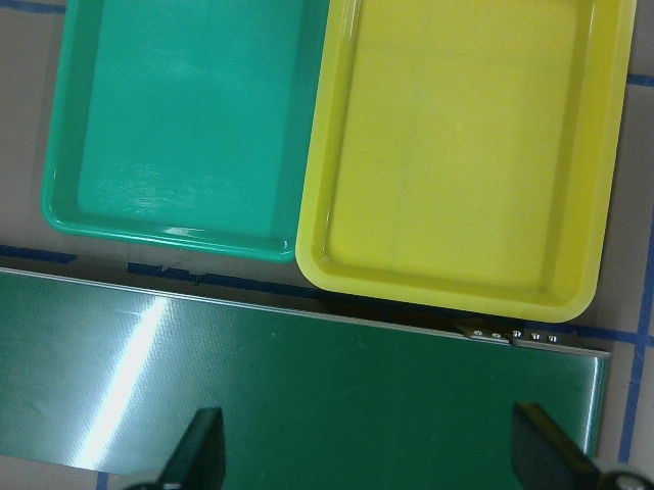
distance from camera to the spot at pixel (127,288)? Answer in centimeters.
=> approx. 38.3 cm
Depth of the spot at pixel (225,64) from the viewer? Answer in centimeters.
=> approx. 44.5 cm
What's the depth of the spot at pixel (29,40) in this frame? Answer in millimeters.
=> approx. 455 mm
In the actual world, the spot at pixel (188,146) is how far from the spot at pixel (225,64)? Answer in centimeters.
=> approx. 8.4 cm
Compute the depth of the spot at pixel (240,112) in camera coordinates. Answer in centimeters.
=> approx. 44.5 cm
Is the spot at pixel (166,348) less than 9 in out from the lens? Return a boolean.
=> false
